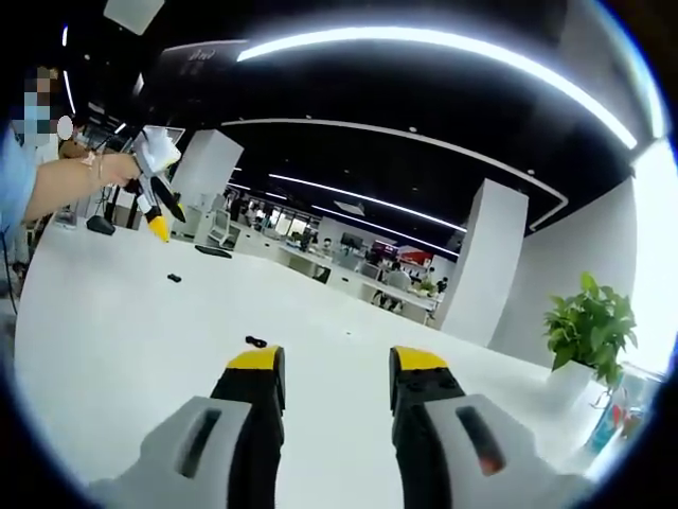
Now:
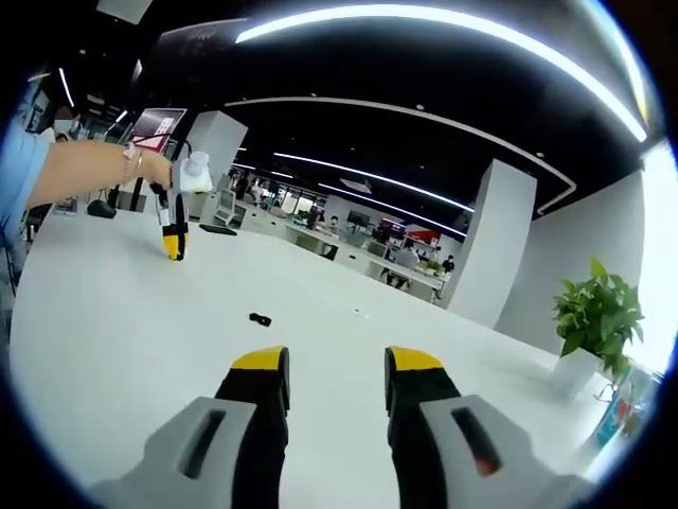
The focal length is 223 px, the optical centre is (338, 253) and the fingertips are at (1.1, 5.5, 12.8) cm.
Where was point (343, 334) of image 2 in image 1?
[336, 355]
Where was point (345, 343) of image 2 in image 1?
[338, 363]
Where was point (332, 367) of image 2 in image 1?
[326, 385]
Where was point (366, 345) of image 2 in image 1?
[360, 365]
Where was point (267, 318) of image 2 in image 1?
[263, 341]
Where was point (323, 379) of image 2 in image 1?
[318, 396]
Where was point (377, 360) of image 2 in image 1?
[376, 369]
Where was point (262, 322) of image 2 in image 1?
[257, 344]
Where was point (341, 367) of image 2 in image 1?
[335, 385]
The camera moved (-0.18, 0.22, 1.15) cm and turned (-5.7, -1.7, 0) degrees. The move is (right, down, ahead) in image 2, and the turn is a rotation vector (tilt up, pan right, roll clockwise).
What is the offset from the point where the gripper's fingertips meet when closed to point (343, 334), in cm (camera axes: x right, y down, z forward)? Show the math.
In image 1: (336, 355)
Lens distortion: small
With the camera's turn undone = (336, 355) rotated by (5.7, 1.7, 0) degrees = (343, 329)
Shift in y = 329 − 334 = -5 px, too small to triangulate
Depth ≈ 35.0 cm
Right of the camera ≈ 0.8 cm
Down from the camera ≈ 13.4 cm
From the fingertips = (right, down, depth) − fingertips = (0.8, 13.4, 35.0) − (1.1, 5.5, 12.8) = (-0.3, 7.9, 22.2) cm
Would the fingertips close on that exact spot? no
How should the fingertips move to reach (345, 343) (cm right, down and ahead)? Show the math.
In image 1: (338, 363)
Lens distortion: small
With the camera's turn undone = (338, 363) rotated by (5.7, 1.7, 0) degrees = (344, 337)
Shift in y = 337 − 343 = -6 px, too small to triangulate
Depth ≈ 32.0 cm
Right of the camera ≈ 1.1 cm
Down from the camera ≈ 13.7 cm
From the fingertips = (right, down, depth) − fingertips = (1.1, 13.7, 32.0) − (1.1, 5.5, 12.8) = (0.0, 8.2, 19.2) cm
Would the fingertips close on that exact spot? no
